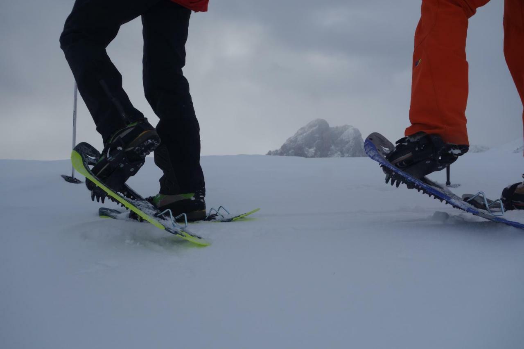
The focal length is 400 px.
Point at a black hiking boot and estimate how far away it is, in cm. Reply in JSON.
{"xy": [424, 154], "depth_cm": 136.0}
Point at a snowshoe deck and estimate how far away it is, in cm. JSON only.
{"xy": [210, 218], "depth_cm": 159.4}
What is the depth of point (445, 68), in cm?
138.1
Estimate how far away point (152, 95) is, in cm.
158.3
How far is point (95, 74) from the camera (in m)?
1.32
